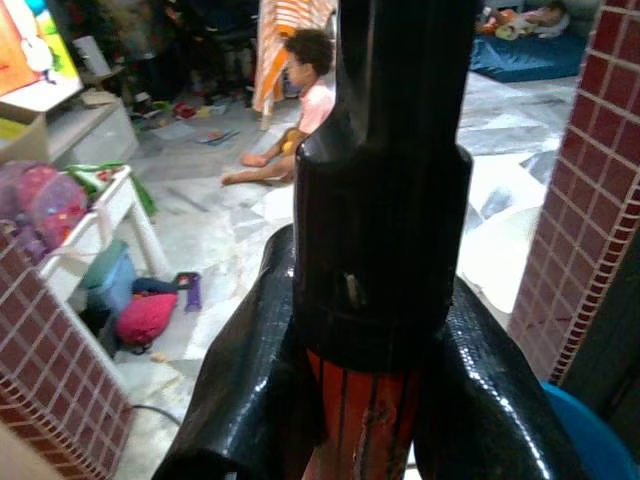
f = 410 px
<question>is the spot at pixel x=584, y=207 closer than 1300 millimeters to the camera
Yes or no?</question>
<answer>yes</answer>
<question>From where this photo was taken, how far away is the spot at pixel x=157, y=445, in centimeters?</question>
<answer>87.6 centimeters</answer>
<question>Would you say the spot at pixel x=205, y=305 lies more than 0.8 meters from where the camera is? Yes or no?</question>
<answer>yes</answer>
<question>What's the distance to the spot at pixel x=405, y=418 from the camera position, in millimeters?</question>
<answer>65 millimeters</answer>
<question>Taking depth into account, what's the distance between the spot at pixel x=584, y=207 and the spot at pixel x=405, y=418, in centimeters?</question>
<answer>60.5 centimeters</answer>
